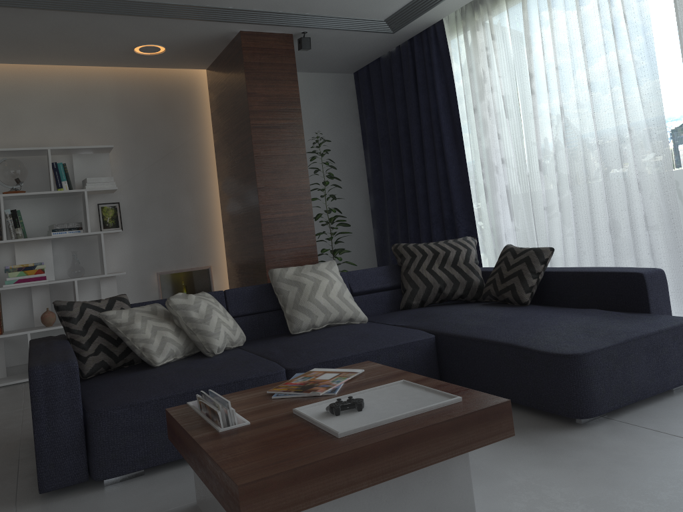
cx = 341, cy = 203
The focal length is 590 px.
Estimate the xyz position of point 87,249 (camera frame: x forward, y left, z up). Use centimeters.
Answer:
(508, 220, -40)

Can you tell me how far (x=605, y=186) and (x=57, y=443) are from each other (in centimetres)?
332

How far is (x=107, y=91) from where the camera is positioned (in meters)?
5.29

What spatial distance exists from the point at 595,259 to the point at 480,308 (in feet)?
3.43

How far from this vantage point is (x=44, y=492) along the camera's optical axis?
7.15 ft

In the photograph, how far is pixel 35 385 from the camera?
2.20 metres

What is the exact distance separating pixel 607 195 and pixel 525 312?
3.78ft

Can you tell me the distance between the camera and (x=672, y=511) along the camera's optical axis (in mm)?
1615

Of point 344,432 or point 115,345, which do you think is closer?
point 344,432

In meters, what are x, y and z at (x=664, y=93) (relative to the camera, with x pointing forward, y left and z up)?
(3.53, -1.94, 0.66)

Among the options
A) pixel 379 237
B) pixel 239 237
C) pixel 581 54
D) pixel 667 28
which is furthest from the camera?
pixel 379 237

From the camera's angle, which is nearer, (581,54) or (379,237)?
(581,54)

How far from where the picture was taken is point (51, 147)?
4.75 metres

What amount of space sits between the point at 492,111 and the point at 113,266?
348 centimetres

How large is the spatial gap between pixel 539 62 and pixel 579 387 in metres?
2.63

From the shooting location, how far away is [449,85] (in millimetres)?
4999

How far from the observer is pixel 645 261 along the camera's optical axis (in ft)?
11.9

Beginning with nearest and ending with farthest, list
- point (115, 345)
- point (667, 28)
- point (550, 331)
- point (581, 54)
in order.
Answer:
1. point (550, 331)
2. point (115, 345)
3. point (667, 28)
4. point (581, 54)

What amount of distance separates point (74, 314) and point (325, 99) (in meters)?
3.84

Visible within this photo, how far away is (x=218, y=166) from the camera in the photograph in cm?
550

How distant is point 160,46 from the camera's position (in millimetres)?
4827

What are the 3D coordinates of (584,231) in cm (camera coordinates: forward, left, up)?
(399, -165, -19)

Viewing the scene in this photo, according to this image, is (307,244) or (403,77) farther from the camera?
(403,77)
